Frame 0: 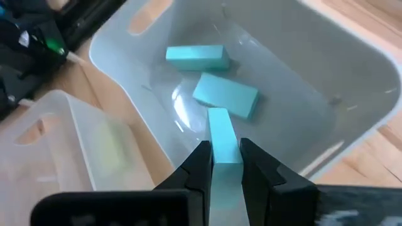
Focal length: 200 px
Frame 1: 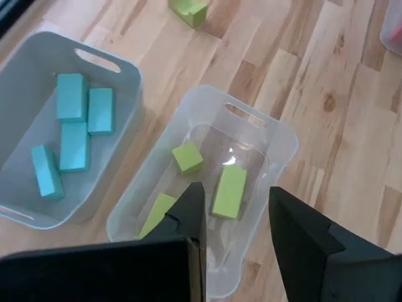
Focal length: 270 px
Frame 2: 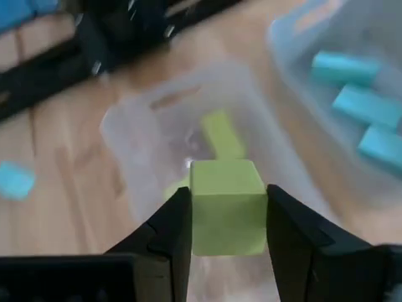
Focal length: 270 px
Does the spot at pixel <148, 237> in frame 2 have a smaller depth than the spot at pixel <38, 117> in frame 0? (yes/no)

yes

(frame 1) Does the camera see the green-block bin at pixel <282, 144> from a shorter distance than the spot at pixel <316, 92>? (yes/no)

yes

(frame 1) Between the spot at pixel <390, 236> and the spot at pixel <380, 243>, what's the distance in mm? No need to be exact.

19 millimeters

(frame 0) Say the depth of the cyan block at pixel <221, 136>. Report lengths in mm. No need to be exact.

111 millimeters

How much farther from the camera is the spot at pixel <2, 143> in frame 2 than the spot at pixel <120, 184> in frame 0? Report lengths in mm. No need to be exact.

141 millimeters

